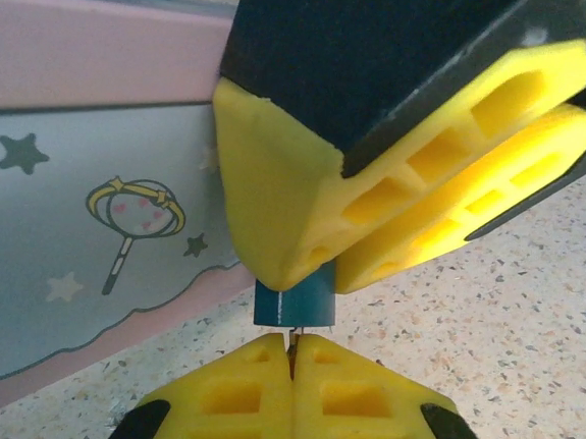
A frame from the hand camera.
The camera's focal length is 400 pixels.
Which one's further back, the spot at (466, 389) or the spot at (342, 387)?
the spot at (466, 389)
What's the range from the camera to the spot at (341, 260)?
9.2 cm
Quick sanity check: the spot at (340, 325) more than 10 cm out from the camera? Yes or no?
yes
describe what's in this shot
Two yellow-tipped grippers meet at a small dark teal cylindrical part, above a speckled surface and next to a pastel panel with cartoon drawings.
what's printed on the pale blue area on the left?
It has a cartoon wand with a round, heart-dotted head, plus some scattered stars.
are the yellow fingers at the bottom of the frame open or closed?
closed, or very nearly
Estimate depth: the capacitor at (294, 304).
8.4 cm
